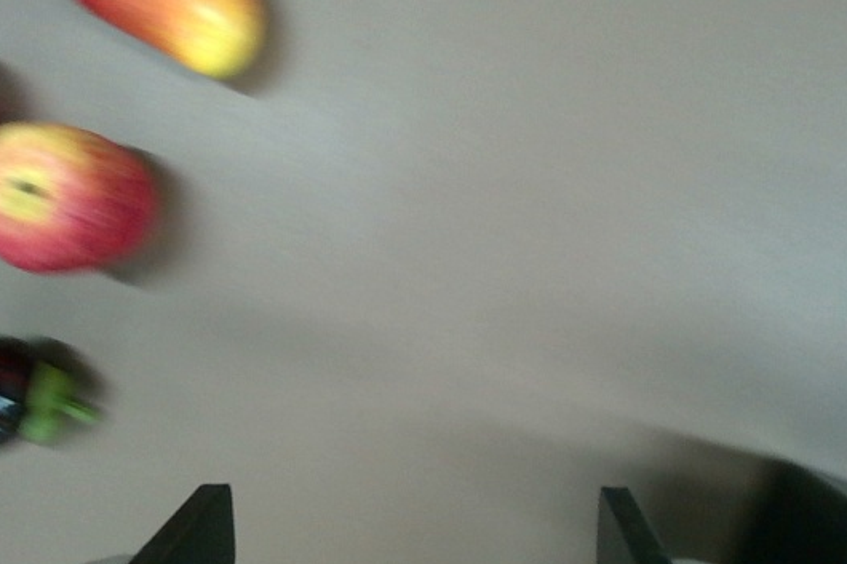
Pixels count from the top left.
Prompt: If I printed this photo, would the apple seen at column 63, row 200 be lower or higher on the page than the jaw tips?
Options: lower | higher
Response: higher

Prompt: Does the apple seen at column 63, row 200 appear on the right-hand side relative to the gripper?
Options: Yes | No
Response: No

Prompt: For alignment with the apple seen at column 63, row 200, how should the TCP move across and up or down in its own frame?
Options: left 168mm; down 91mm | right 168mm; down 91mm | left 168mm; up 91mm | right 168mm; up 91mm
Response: left 168mm; up 91mm

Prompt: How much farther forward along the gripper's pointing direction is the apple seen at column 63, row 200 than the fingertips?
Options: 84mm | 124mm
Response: 124mm

